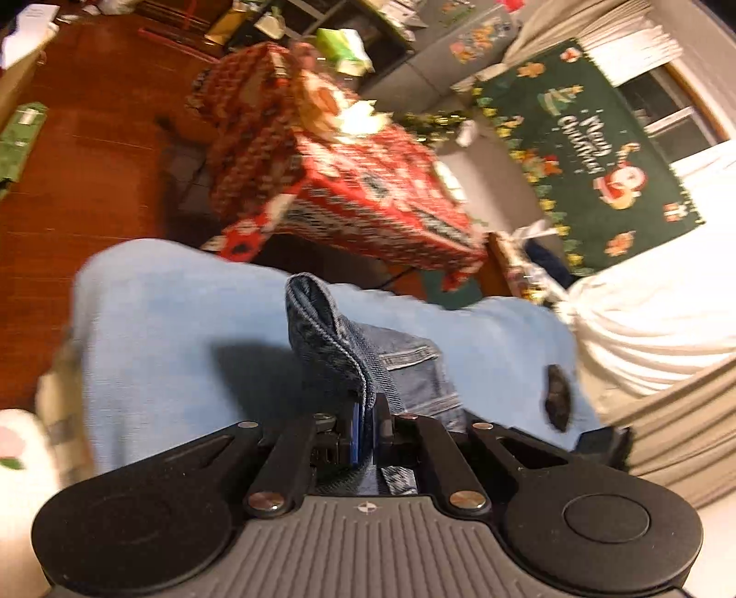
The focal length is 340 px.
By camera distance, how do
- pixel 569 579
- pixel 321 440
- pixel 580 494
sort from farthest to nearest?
pixel 321 440 > pixel 580 494 > pixel 569 579

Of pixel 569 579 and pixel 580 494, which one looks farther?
pixel 580 494

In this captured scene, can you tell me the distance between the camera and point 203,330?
17.4cm

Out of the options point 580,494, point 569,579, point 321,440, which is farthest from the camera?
point 321,440

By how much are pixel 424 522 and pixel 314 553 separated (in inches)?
0.84

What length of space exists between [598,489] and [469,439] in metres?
0.04

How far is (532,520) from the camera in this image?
51mm

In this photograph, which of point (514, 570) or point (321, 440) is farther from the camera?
point (321, 440)

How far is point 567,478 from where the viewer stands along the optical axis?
6.2 cm

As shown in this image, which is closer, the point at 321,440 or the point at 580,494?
the point at 580,494

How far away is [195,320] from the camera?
0.572 ft

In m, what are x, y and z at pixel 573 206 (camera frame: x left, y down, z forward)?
(-1.128, -0.617, 1.594)

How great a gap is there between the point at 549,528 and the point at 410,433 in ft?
0.19

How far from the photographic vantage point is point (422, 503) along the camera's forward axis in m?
0.06

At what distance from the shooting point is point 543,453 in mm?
76

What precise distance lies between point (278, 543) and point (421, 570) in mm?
25

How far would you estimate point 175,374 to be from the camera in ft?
0.50

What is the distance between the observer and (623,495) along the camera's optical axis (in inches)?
2.01

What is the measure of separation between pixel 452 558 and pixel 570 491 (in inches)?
1.25

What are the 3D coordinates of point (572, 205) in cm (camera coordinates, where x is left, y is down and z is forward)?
(-112.4, -62.0, 159.7)

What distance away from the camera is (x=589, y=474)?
6.1 centimetres

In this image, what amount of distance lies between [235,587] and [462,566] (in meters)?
0.04

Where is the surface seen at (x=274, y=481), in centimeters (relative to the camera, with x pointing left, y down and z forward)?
(2.0, 3.5, 6.5)
